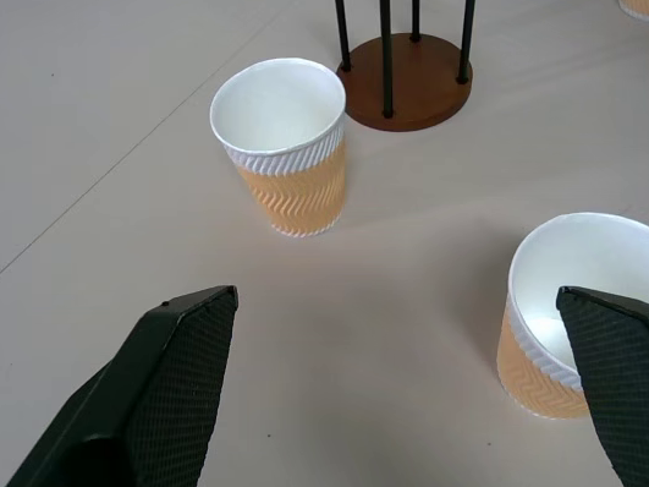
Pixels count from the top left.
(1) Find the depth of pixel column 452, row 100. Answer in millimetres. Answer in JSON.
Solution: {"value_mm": 354}
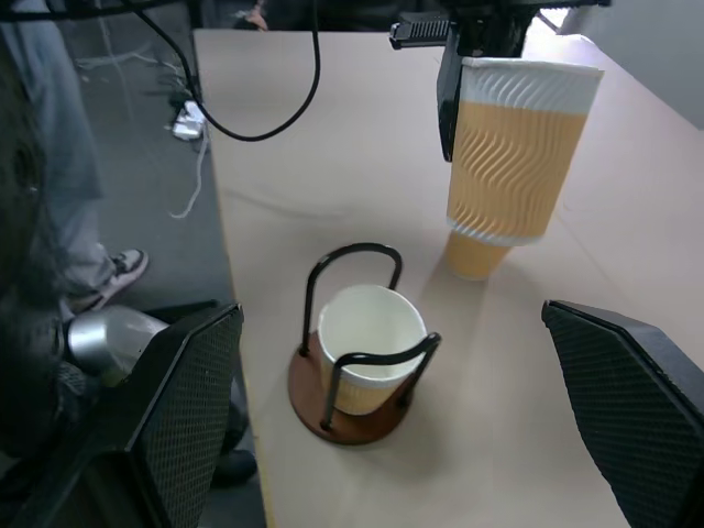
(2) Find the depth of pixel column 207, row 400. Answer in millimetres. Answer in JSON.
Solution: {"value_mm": 80}
